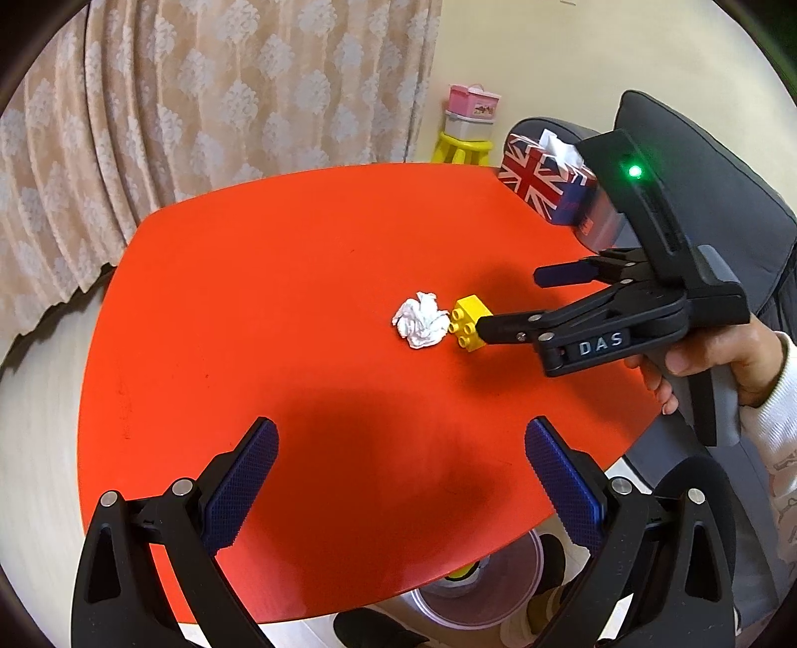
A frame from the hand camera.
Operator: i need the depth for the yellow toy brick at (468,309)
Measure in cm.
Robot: approx. 23.3 centimeters
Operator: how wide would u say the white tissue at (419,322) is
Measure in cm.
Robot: approx. 3.4 centimeters
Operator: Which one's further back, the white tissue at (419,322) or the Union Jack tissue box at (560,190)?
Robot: the Union Jack tissue box
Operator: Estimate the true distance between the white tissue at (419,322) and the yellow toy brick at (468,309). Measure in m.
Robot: approx. 0.042 meters
